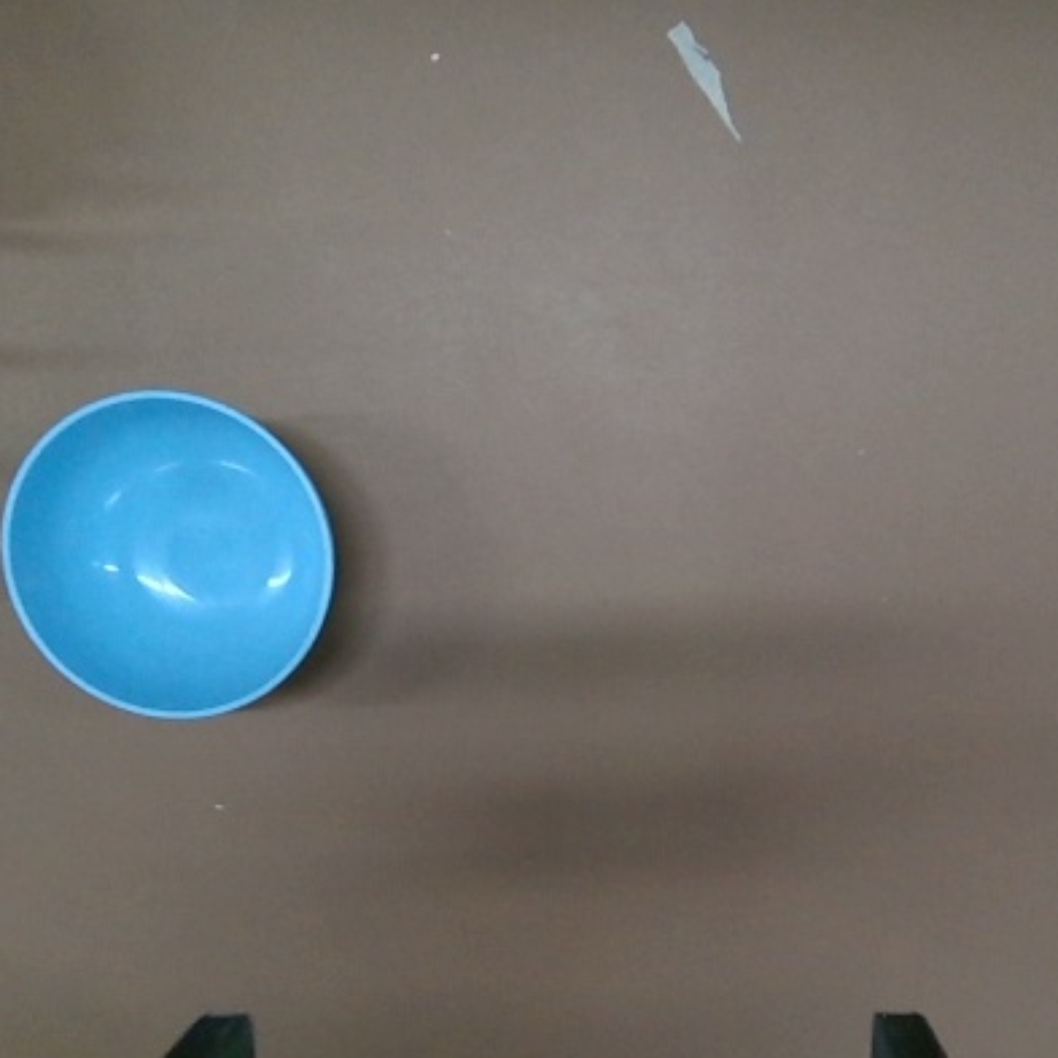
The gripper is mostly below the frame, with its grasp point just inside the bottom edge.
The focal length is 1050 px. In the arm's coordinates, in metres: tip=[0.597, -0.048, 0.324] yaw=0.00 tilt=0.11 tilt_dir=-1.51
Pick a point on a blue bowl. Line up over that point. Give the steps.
Blue bowl: pixel (168, 534)
Spot straight below the gripper: (605, 633)
Gap right in the picture ~ -0.193 m
Gap up in the picture ~ 0.052 m
Picture right, in the arm's axes = (cos(yaw), sin(yaw)) = (cos(0.00), sin(0.00)) = (1.000, 0.000)
Picture up, in the arm's axes = (-sin(yaw), cos(yaw)) = (0.000, 1.000)
Move = gap right * picture right + gap up * picture up = -0.193 * (1.000, 0.000) + 0.052 * (0.000, 1.000) = (-0.193, 0.052) m
Goal = tip + move = (0.597, -0.048) + (-0.193, 0.052) = (0.404, 0.004) m
Distance to move = sqrt((-0.193)**2 + 0.052**2) = 0.200 m
Lined up already (within 0.02 m)? 0.200 >= 0.02, so no
